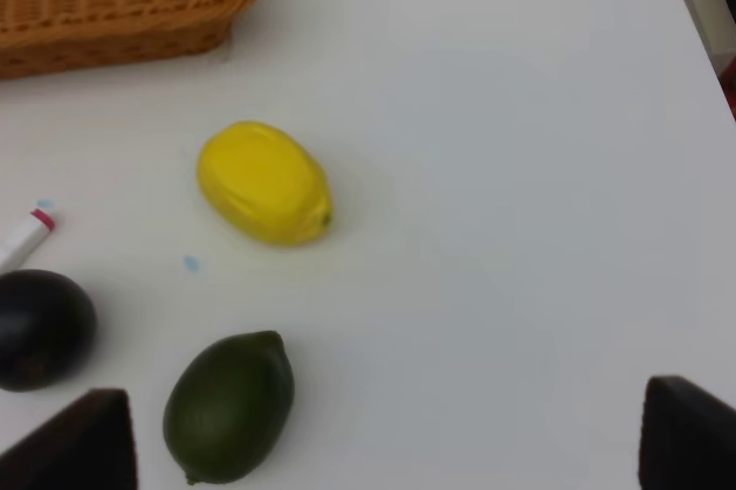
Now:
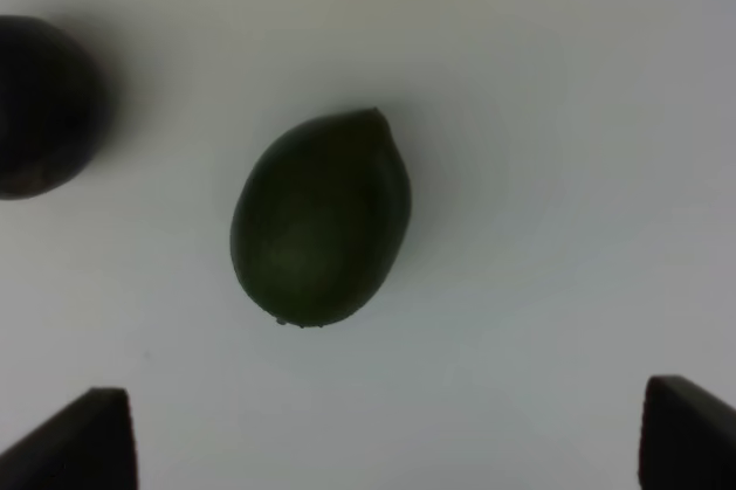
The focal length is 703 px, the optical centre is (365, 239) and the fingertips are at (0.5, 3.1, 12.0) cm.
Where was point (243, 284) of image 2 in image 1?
[167, 448]
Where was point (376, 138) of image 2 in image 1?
[271, 341]
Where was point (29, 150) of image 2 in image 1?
[43, 339]
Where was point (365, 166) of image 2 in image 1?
[262, 352]
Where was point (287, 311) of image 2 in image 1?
[197, 465]
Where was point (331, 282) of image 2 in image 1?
[232, 436]
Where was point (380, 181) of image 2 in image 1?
[272, 362]
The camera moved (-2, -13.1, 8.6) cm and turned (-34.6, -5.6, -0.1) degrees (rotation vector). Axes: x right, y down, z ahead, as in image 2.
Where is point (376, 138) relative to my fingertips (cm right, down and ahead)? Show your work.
Match in image 1: (271, 341)
Lens distortion: small
Corrected for the turn = (271, 341) rotated by (34.6, 5.6, 0.1) degrees = (337, -109)
Shift in y = -109 - 138 = -247 px
Pixels from centre = -109 - 239 = -348 px
Depth = (focal length * move down - pixels from centre * move ahead) / shift = (703 * (-13.1) - (-348) * 8.6) / (-247) = (-9209.3 - (-2992.8)) / (-247) = -6216.5 / (-247) = 25.2 cm
Right of the camera = (x - centre x) * depth / focal length = (376 - 365) * 25.2 / 703 = 0.4 cm
Down from the camera = (y - centre y) * depth / focal length = (138 - 239) * 25.2 / 703 = -3.6 cm
From the fingertips = (right, down, depth) - fingertips = (0.4, -3.6, 25.2) - (0.5, 3.1, 12.0) = (-0.1, -6.7, 13.2) cm
Is that point where the fingertips would close? no
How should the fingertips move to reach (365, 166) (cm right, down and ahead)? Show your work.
Match in image 1: (262, 352)
Lens distortion: small
Corrected for the turn = (262, 352) rotated by (34.6, 5.6, 0.1) degrees = (328, -95)
Shift in y = -95 - 166 = -261 px
Pixels from centre = -95 - 239 = -334 px
Depth = (focal length * move down - pixels from centre * move ahead) / shift = (703 * (-13.1) - (-334) * 8.6) / (-261) = (-9209.3 - (-2872.4)) / (-261) = -6336.9 / (-261) = 24.3 cm
Right of the camera = (x - centre x) * depth / focal length = (365 - 365) * 24.3 / 703 = 0.0 cm
Down from the camera = (y - centre y) * depth / focal length = (166 - 239) * 24.3 / 703 = -2.5 cm
From the fingertips = (right, down, depth) - fingertips = (0.0, -2.5, 24.3) - (0.5, 3.1, 12.0) = (-0.5, -5.6, 12.3) cm
Is that point where the fingertips would close? no
